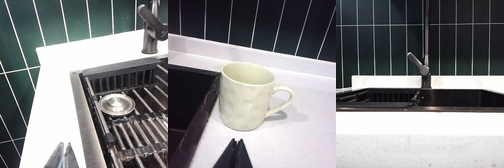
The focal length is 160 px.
(1) How far back from the round metal drain lid at x=116, y=104 is the spot at x=74, y=33 along the optical axis (m)?
Solution: About 0.14 m further away.
(2) The black roll-up rack at x=140, y=122 — depth (m)?
Solution: I'd estimate 0.35 m.
(3) Does the spot at x=25, y=118 or the spot at x=119, y=111 sit farther from the camera?
Solution: The spot at x=25, y=118 is farther.
(4) How far off is the spot at x=127, y=84 from whoever took this picture (m)?
Solution: I'd say 0.44 m.
(5) How far is the round metal drain lid at x=116, y=104 from the black roll-up rack at x=140, y=122 (m)?
Solution: roughly 0.06 m
